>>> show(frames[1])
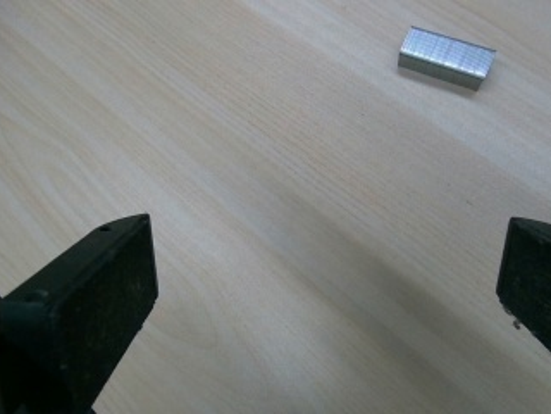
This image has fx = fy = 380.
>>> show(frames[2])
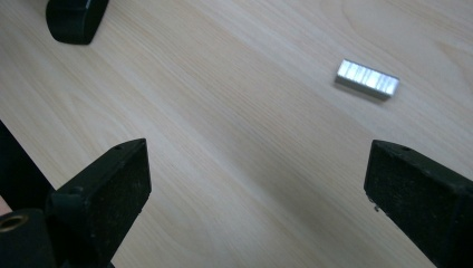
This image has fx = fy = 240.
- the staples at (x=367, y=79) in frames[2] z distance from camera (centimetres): 14.7
